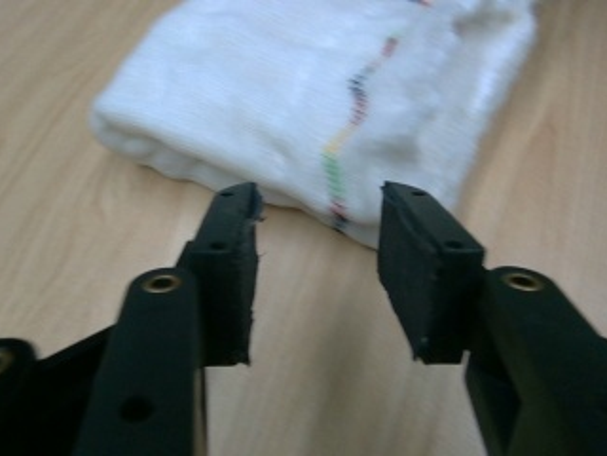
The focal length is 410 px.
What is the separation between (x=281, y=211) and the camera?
158 mm

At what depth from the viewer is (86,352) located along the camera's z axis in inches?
2.71

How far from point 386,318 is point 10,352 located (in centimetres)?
10.4

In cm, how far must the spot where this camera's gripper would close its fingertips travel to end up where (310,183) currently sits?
3.1

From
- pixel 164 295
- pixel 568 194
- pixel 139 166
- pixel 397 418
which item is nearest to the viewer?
pixel 164 295

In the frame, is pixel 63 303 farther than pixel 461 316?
Yes

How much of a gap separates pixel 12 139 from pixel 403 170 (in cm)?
18.5

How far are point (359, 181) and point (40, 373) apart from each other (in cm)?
10.0

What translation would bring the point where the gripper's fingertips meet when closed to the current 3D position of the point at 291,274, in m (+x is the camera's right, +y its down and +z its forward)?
(-0.011, 0.010, 0.034)

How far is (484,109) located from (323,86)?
6.1cm

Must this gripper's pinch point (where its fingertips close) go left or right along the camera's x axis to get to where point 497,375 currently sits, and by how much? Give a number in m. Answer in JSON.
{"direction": "right", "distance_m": 0.026}

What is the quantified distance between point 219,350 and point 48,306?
0.102 meters

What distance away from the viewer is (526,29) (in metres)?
0.168

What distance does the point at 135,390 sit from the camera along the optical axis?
5.3 cm

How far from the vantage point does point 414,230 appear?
0.085m

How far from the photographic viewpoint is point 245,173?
143 mm

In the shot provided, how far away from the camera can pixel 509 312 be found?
0.065 meters

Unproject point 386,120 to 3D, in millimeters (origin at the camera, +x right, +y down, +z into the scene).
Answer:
(27, -35, 134)

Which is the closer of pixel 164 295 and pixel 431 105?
pixel 164 295

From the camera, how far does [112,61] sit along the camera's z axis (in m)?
0.211

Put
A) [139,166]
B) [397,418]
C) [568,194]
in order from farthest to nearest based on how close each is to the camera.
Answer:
[139,166], [568,194], [397,418]

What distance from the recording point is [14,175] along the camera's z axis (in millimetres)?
183

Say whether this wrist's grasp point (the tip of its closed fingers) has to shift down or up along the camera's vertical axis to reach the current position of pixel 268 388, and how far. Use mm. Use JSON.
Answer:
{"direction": "down", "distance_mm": 44}

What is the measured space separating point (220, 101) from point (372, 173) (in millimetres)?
58

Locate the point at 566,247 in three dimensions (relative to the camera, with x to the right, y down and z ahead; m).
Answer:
(0.088, 0.007, 0.140)

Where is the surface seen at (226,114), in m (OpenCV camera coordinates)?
(-0.027, -0.039, 0.141)
